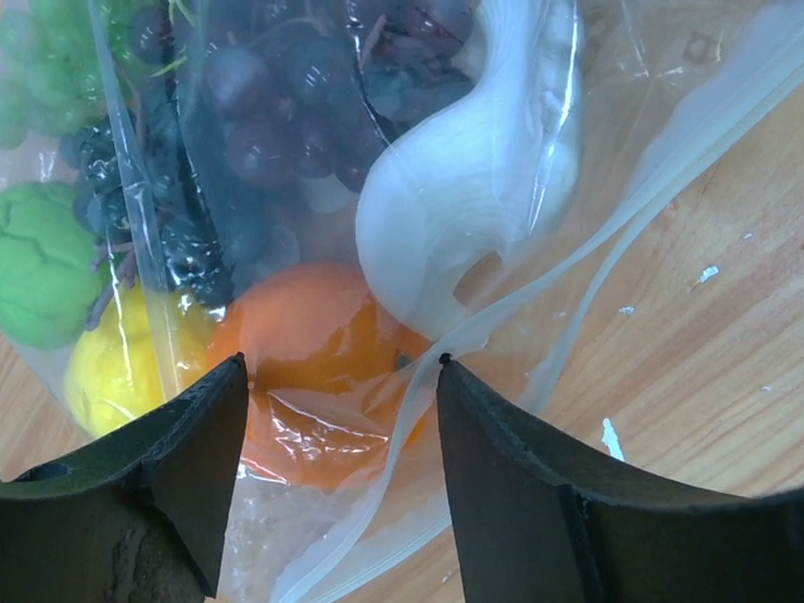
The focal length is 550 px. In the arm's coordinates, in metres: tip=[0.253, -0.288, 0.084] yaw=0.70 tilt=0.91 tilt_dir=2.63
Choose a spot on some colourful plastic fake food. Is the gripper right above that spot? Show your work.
Colourful plastic fake food: at (324, 346)
Going straight down, the gripper lands at: (342, 370)
Error right in the picture ≈ -0.001 m
Error up in the picture ≈ 0.008 m
Picture right, in the arm's axes = (cos(yaw), sin(yaw)) = (cos(0.70), sin(0.70)) = (0.765, 0.644)
Picture up, in the arm's axes = (-sin(yaw), cos(yaw)) = (-0.644, 0.765)
Move = error right × picture right + error up × picture up = -0.001 × (0.765, 0.644) + 0.008 × (-0.644, 0.765) = (-0.006, 0.005) m
Target = tip + move = (0.253, -0.288) + (-0.006, 0.005) = (0.247, -0.283) m
Distance to move = √((-0.006)² + 0.005²) = 0.008 m
Lined up (within 0.02 m)? 0.008 < 0.02, so yes
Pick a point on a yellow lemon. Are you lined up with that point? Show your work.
Yellow lemon: at (113, 390)
Going straight down, the gripper lands at: (342, 370)
Error right in the picture ≈ -0.078 m
Error up in the picture ≈ -0.012 m
Picture right, in the arm's axes = (cos(yaw), sin(yaw)) = (cos(0.70), sin(0.70)) = (0.765, 0.644)
Picture up, in the arm's axes = (-sin(yaw), cos(yaw)) = (-0.644, 0.765)
Move = error right × picture right + error up × picture up = -0.078 × (0.765, 0.644) + (-0.012) × (-0.644, 0.765) = (-0.052, -0.059) m
Target = tip + move = (0.253, -0.288) + (-0.052, -0.059) = (0.201, -0.347) m
Distance to move = √((-0.052)² + (-0.059)²) = 0.079 m
Lined up (within 0.02 m)? 0.079 ≥ 0.02, so no
